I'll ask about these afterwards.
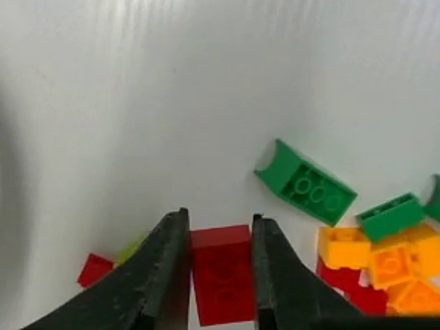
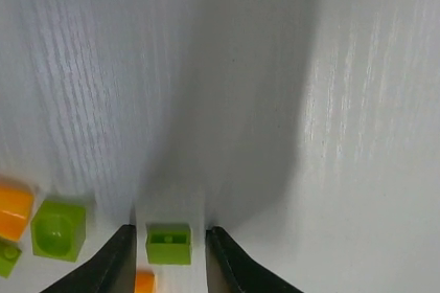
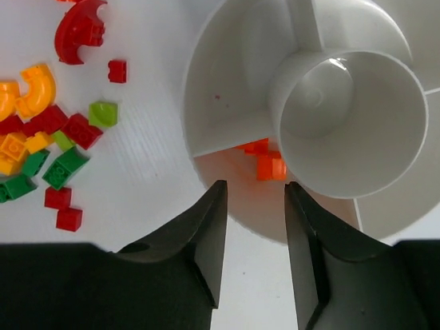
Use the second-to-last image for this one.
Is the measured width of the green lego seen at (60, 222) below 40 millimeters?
Yes.
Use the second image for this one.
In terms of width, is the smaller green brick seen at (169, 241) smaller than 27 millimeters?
Yes.
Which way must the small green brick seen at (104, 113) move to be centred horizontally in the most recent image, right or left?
Right.
